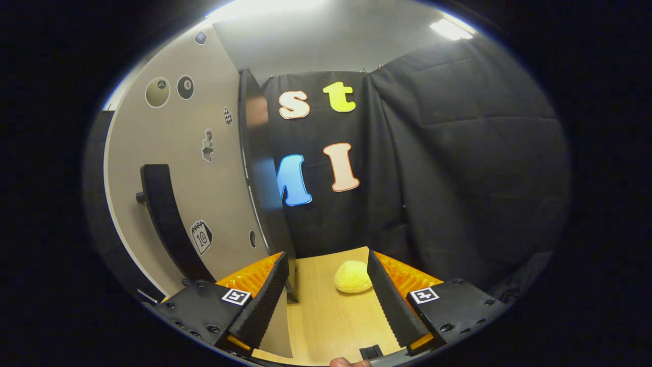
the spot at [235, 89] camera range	10.5 cm
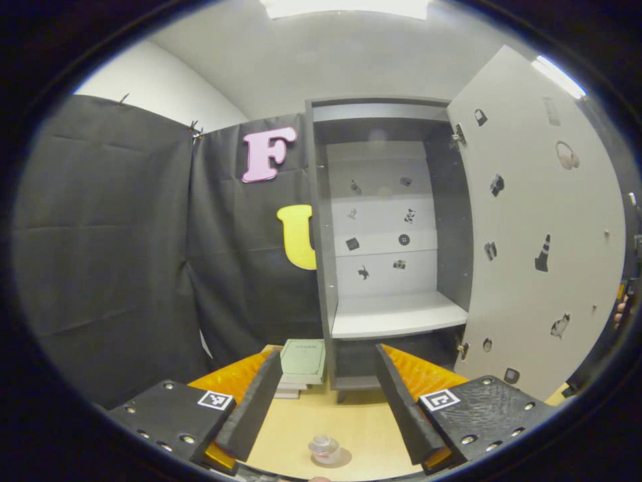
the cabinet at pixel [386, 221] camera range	73.0 cm
